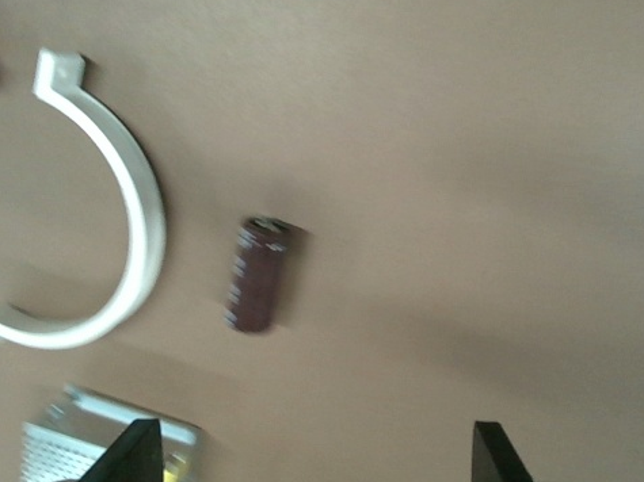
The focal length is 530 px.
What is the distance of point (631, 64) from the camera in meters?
0.245

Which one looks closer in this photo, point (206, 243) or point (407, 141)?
point (407, 141)

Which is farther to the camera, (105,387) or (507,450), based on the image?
(105,387)

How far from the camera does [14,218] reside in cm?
34.2

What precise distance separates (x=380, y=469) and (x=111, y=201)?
0.777ft

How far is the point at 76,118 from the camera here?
0.288m

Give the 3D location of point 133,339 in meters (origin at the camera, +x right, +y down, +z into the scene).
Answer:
(-0.122, 0.064, 0.346)

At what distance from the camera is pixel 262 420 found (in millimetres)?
341

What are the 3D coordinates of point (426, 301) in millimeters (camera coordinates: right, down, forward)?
(60, 34, 297)

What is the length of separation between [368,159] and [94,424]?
244mm

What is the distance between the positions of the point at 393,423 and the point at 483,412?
5.5cm

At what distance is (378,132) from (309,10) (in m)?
0.071

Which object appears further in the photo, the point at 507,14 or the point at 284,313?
the point at 284,313

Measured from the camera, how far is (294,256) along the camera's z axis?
308 millimetres

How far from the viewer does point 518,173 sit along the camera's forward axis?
26.9 cm

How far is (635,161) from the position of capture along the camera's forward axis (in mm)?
255

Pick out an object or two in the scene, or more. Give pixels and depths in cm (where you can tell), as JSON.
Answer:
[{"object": "white half-ring clip", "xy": [148, 221]}, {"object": "capacitor", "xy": [258, 275], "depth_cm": 28.9}]

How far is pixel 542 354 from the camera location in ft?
0.952
